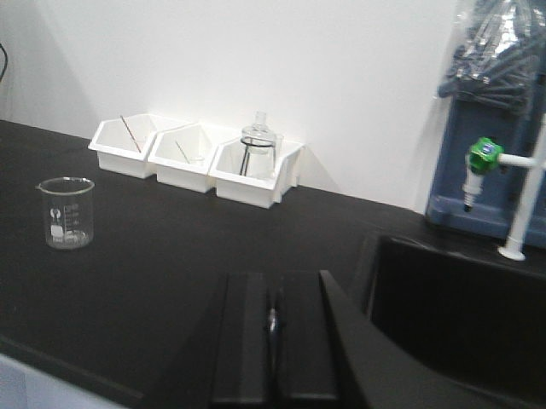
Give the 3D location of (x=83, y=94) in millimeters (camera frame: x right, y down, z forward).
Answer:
(-573, -298, 1267)

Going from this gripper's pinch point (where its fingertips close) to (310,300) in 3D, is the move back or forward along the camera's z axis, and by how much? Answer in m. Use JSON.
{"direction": "back", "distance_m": 0.020}

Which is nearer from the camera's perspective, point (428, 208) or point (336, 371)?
point (336, 371)

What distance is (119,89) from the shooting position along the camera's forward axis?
1.221 metres

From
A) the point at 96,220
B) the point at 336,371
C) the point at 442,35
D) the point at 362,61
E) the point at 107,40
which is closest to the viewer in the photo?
the point at 336,371

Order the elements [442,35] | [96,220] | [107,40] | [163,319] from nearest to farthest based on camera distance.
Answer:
[163,319] → [96,220] → [442,35] → [107,40]

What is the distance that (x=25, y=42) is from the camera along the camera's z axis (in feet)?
4.195

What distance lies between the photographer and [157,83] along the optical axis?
117.7cm

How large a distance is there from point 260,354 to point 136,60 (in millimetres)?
1224

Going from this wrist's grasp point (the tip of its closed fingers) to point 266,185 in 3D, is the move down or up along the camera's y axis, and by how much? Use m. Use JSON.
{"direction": "up", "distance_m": 0.046}

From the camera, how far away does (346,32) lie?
0.979m

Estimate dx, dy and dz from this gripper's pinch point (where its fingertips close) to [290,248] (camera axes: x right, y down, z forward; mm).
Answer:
(30, 72, 646)

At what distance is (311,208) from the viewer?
3.173 feet

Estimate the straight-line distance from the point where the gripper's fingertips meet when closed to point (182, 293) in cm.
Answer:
50.4

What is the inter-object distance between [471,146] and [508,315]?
36.0cm

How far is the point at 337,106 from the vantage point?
1033 mm

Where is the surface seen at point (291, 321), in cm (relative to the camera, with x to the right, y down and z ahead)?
(0.4, 2.8, 9.2)

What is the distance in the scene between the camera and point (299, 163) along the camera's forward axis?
1.086 metres

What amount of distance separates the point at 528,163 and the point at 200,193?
0.671 meters

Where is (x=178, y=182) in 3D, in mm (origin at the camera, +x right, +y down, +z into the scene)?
(-225, -24, 995)

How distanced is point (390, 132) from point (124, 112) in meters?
0.762

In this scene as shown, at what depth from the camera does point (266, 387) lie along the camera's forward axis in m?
0.095

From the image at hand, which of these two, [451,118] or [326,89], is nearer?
[451,118]

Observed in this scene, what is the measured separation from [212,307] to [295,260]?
62.8 centimetres

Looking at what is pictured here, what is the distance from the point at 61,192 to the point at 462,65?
78.1 cm

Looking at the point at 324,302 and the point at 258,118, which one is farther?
the point at 258,118

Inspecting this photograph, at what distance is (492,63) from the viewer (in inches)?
32.39
